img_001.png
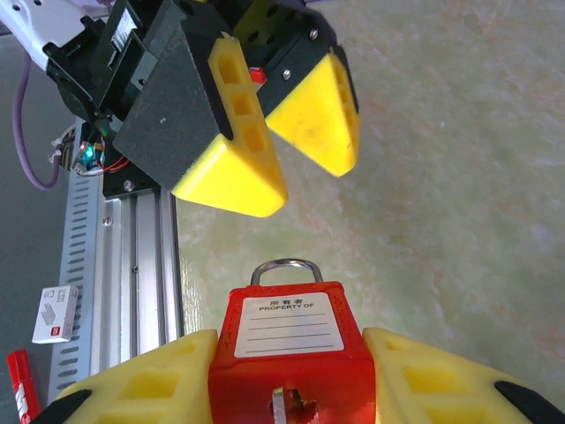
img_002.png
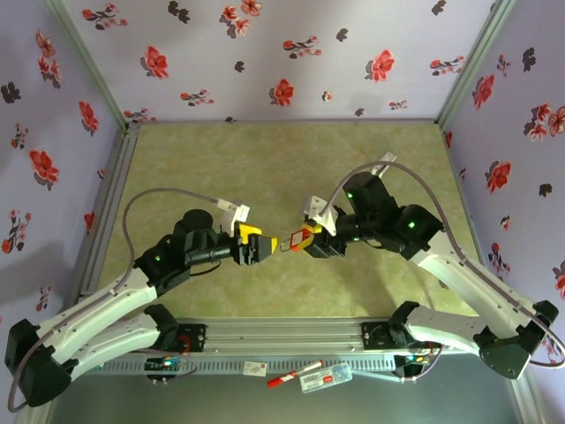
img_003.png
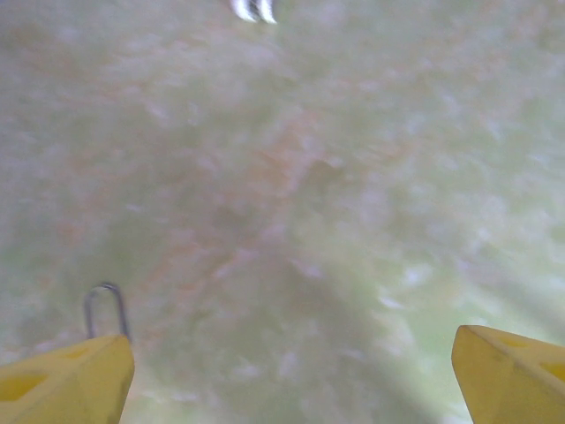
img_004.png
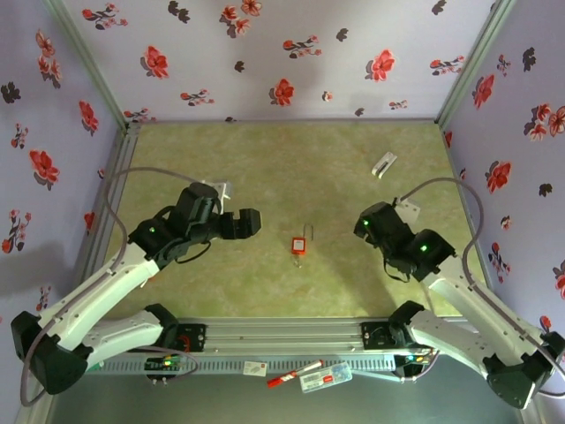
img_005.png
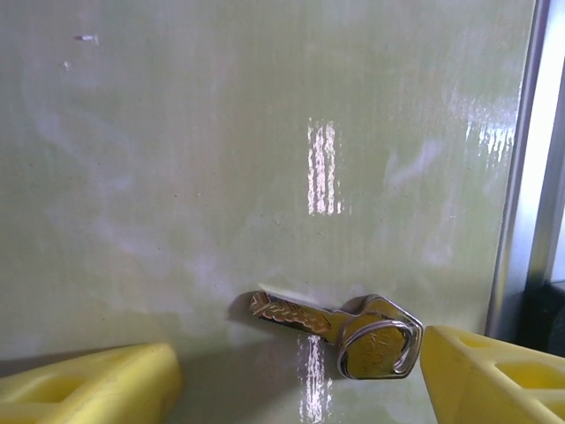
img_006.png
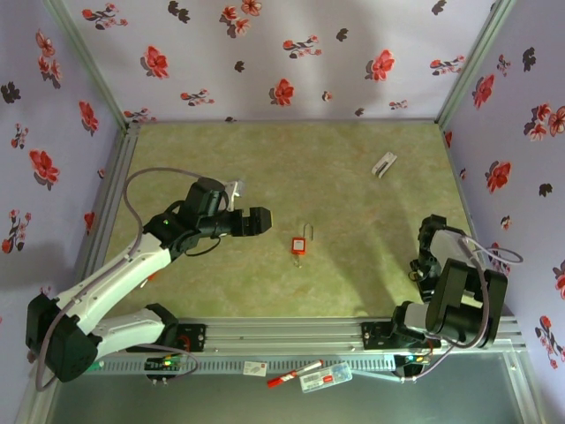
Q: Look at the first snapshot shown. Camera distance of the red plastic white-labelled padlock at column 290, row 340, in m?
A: 0.086 m.
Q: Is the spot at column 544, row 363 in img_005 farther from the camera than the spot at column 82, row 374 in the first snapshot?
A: No.
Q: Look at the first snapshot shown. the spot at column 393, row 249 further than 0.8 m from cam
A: No.
